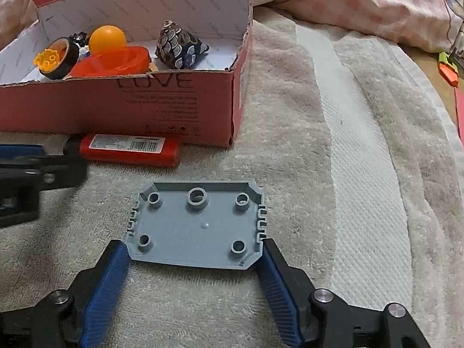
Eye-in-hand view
What is the true length of the grey plastic plate, not its size in pixels in m? Answer: ~0.068 metres.
What's the camera's distance to the grey plastic plate in m? Answer: ~0.126 metres.
